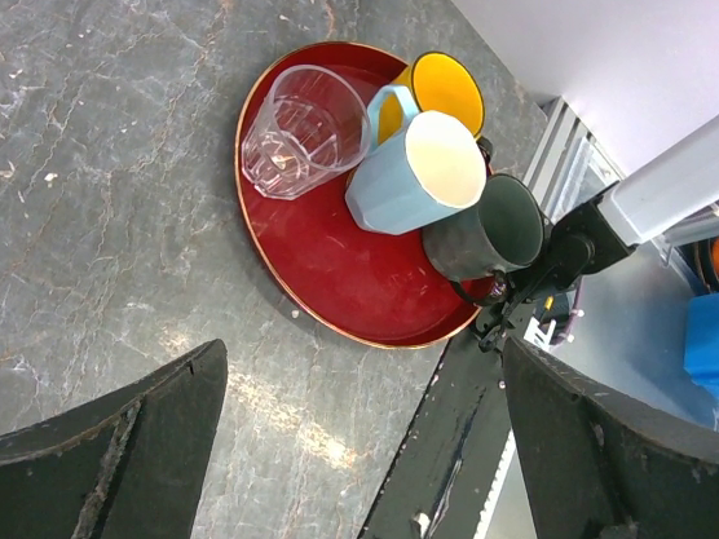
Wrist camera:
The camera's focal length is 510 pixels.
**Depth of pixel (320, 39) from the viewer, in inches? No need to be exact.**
20 in.

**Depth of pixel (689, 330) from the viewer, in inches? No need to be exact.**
30 in.

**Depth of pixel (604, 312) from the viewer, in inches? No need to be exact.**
26 in.

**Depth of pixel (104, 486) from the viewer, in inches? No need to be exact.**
3 in.

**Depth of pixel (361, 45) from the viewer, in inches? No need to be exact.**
20 in.

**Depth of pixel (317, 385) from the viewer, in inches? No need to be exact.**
17 in.

